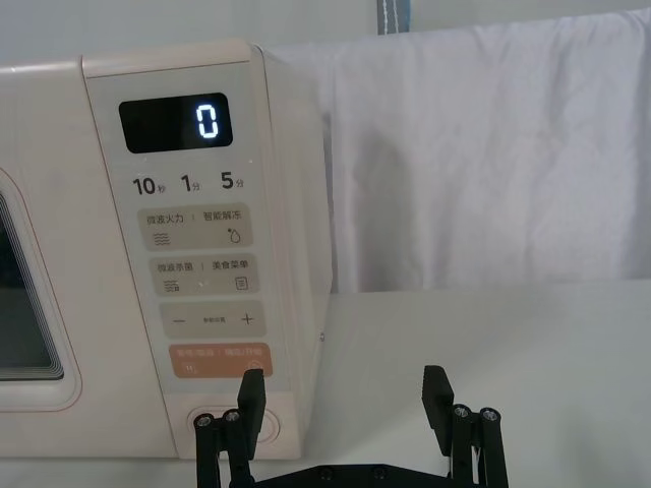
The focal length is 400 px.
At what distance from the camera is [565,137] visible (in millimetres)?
500

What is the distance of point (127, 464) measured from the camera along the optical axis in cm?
27.3

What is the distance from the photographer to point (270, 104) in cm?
19.4

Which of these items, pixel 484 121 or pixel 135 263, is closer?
pixel 135 263

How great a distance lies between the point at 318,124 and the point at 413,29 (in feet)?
1.196

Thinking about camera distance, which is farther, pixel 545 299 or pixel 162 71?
pixel 545 299

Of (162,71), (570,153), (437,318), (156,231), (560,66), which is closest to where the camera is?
(162,71)

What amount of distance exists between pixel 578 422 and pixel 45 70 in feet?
1.272

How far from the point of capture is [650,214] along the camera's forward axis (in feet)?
1.705

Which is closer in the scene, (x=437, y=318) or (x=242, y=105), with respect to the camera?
(x=242, y=105)

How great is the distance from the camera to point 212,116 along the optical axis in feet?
0.609

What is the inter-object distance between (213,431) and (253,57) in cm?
15.8

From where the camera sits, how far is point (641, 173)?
504mm

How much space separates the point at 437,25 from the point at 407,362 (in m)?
0.563

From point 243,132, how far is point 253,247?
5.7 centimetres

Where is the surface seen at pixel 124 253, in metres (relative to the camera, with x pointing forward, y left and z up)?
(0.212, 0.107, -0.004)

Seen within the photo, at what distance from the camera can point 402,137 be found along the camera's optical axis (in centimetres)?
51.6

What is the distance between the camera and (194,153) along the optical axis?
0.192 meters

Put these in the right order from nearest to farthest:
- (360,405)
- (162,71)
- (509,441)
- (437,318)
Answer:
(162,71)
(509,441)
(360,405)
(437,318)

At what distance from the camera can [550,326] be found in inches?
15.76

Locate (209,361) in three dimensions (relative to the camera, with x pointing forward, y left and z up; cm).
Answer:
(23.1, 6.7, -6.7)

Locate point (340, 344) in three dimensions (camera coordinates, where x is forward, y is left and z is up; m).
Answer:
(0.398, -0.015, -0.097)

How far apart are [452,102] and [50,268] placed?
0.459 meters
